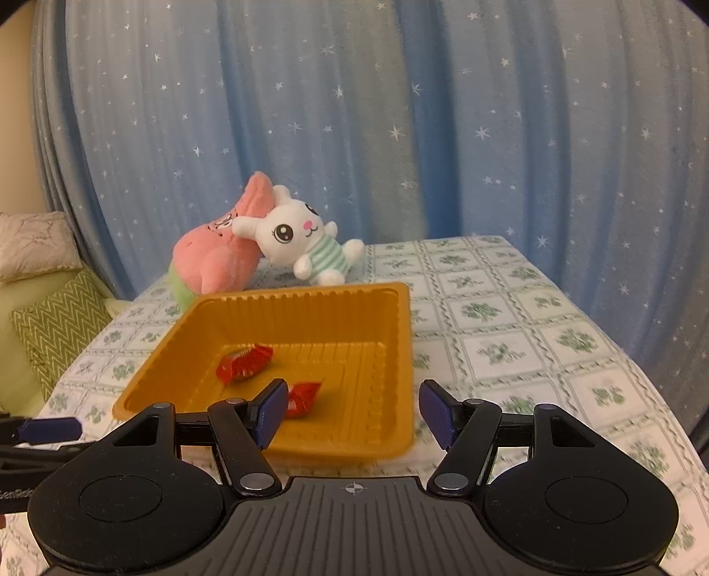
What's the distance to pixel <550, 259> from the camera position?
69.7 centimeters.
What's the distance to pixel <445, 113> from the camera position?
59.5 centimeters.
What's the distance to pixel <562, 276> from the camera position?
69.0 centimeters.
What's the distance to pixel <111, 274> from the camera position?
111.0 centimeters.
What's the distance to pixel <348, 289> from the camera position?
36.5 centimeters.
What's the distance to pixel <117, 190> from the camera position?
94.1 centimeters.
